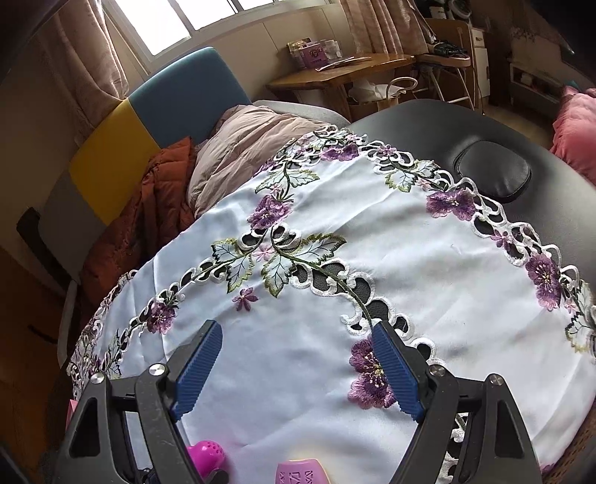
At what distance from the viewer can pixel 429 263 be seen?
0.597 ft

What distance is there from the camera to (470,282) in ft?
0.513

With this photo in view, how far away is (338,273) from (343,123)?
0.393 metres

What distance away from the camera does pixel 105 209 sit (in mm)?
646

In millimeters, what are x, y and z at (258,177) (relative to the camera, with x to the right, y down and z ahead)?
(-64, -138, 361)

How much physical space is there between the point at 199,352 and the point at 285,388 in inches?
4.47

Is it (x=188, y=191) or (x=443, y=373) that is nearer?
(x=443, y=373)

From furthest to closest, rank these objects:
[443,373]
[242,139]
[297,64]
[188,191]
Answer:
1. [297,64]
2. [188,191]
3. [242,139]
4. [443,373]

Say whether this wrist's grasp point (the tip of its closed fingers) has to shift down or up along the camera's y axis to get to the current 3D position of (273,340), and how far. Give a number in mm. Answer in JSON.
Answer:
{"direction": "down", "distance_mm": 37}

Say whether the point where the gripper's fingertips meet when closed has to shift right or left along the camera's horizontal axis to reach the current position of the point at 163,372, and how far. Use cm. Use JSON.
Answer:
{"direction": "left", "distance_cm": 5.0}

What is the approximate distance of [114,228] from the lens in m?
0.610

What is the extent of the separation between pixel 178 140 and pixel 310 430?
0.878 m

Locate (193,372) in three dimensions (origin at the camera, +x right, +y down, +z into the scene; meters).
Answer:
(-0.041, 0.045, 0.078)

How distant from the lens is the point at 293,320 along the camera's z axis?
0.205 metres

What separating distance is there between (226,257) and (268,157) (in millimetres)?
248

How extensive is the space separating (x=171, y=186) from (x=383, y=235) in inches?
20.84

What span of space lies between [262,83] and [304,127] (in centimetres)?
77.8

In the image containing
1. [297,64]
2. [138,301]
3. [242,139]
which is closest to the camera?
[138,301]

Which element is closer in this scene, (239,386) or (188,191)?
(239,386)

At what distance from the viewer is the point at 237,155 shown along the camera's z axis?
45.4 centimetres

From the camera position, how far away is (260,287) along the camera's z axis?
23.7 cm

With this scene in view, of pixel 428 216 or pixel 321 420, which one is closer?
pixel 321 420

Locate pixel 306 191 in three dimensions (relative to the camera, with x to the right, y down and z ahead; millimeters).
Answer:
(13, -91, 294)

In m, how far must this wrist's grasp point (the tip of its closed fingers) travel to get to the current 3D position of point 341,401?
0.081

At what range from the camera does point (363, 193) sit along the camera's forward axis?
258mm

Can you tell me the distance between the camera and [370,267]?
0.668 feet

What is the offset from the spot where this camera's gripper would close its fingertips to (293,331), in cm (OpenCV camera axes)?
(-0.4, 2.7, 7.0)
